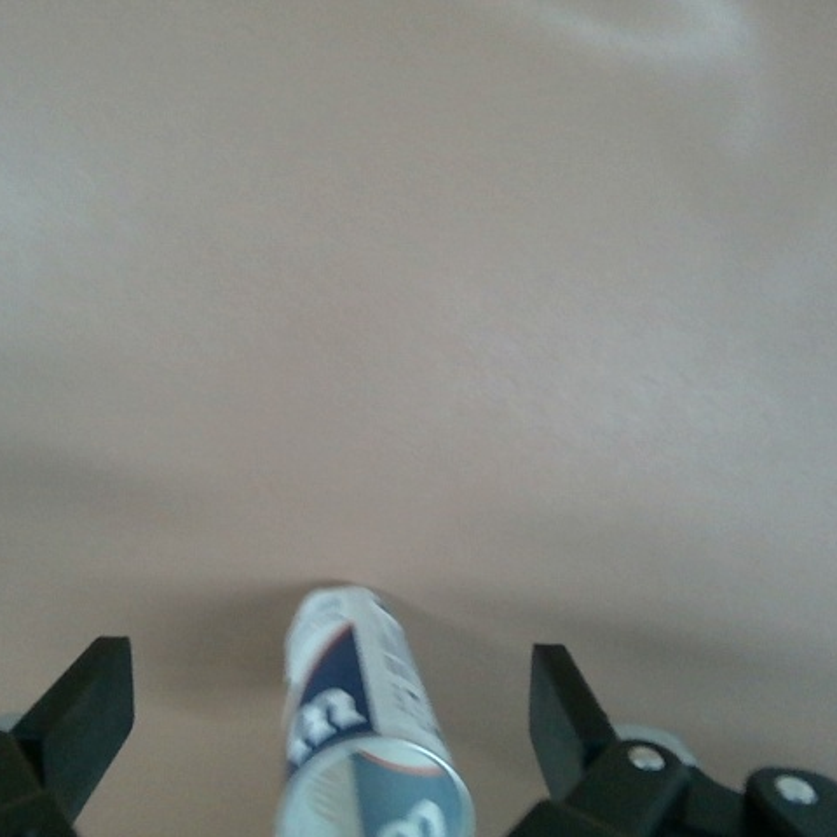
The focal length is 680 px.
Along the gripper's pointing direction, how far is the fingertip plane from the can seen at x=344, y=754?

9.6 cm

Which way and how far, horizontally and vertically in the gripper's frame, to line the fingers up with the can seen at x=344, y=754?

0.2 cm to the left; 7.6 cm down

